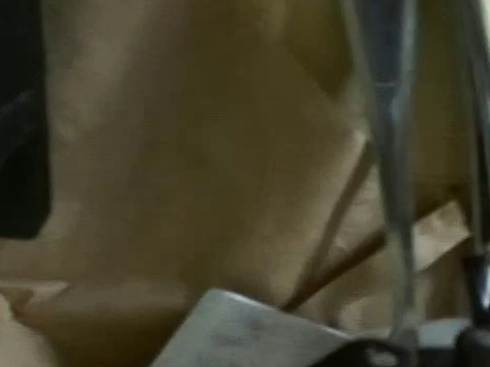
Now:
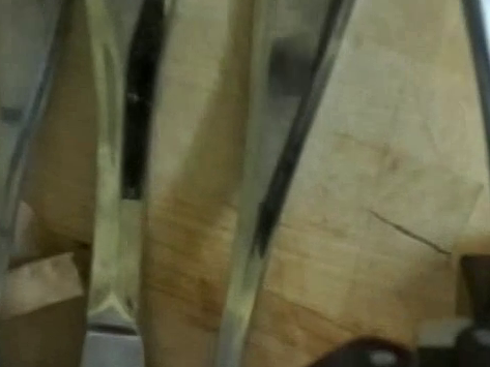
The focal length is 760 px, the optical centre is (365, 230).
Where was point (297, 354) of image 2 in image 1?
out of view
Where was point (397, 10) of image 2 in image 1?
out of view
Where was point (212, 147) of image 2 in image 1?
out of view
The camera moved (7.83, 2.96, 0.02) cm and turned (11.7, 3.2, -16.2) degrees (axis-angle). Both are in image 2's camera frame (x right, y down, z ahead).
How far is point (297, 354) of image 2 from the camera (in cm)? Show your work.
Same point in image 1: out of view, so can't triangulate
Depth ~ 20.4 cm
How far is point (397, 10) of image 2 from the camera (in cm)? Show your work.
Same point in image 1: out of view, so can't triangulate
Depth ~ 17.4 cm
